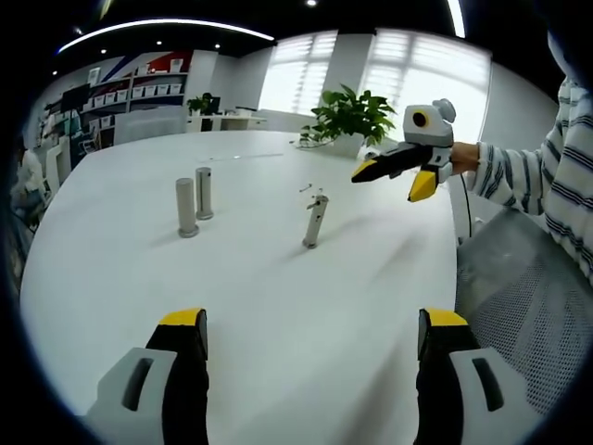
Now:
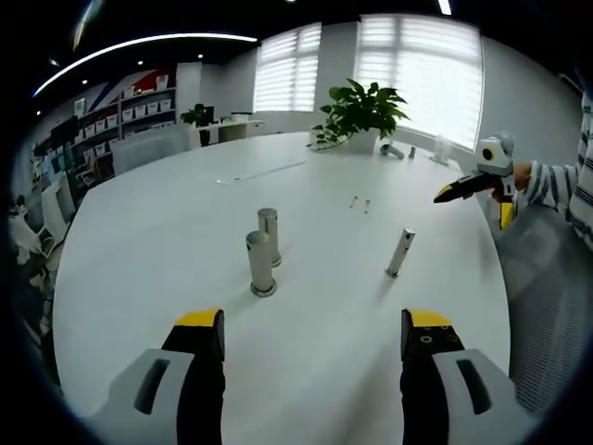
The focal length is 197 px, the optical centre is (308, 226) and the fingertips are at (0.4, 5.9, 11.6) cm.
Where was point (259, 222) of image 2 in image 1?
[197, 177]
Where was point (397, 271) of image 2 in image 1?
[313, 242]
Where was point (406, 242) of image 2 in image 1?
[317, 209]
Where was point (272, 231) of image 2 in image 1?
[205, 187]
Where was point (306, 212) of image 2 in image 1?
[256, 189]
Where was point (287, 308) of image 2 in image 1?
[199, 250]
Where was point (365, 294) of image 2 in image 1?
[273, 254]
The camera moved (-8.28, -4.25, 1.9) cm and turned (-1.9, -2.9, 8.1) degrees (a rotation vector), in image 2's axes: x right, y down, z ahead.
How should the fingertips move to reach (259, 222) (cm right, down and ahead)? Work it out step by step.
Match in image 1: (197, 177)
Lens distortion: too large to triangulate
Estimated depth: about 18.8 cm
Right of the camera: about -4.8 cm
Down from the camera: about -0.5 cm
Offset = (right, down, depth) - fingertips = (-4.8, -0.5, 18.8) - (0.4, 5.9, 11.6) = (-5.2, -6.4, 7.2) cm
Is that point where the fingertips would close? no
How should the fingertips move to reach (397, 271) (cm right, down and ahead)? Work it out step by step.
Match in image 1: (313, 242)
Lens distortion: too large to triangulate
Estimated depth: about 20.8 cm
Right of the camera: about 10.3 cm
Down from the camera: about 5.2 cm
Offset = (right, down, depth) - fingertips = (10.3, 5.2, 20.8) - (0.4, 5.9, 11.6) = (9.9, -0.7, 9.2) cm
Is that point where the fingertips would close? no
